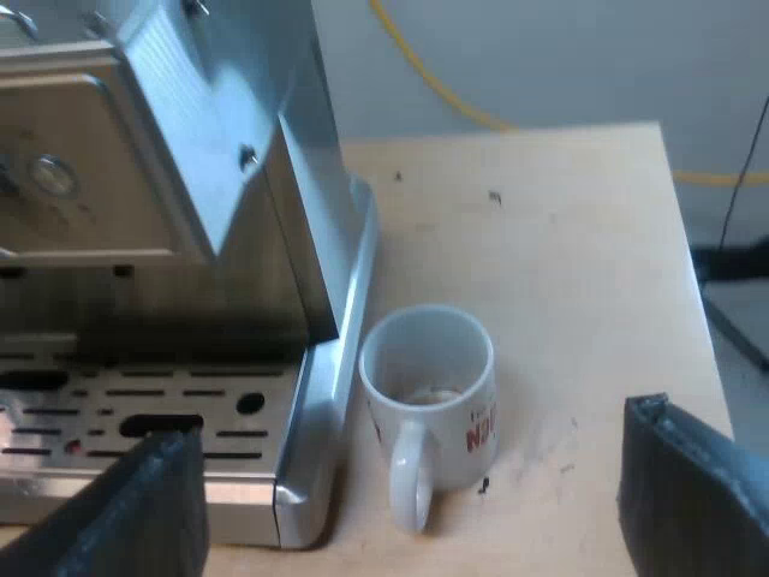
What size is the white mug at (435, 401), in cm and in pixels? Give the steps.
Real span ~ 12.1 cm
Endpoints: (413, 306), (455, 488)
Span in pixels = sqrt((455 - 413)**2 + (488 - 306)**2) = 187 px
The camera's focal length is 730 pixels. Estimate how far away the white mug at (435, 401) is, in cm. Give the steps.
Distance = focal length * real span / span in pixels = 730 * 12.1 / 187 = 47.2 cm
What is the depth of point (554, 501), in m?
0.47
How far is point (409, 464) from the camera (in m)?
0.41
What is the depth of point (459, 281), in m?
0.61
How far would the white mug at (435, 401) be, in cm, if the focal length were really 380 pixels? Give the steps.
Distance = focal length * real span / span in pixels = 380 * 12.1 / 187 = 24.6 cm
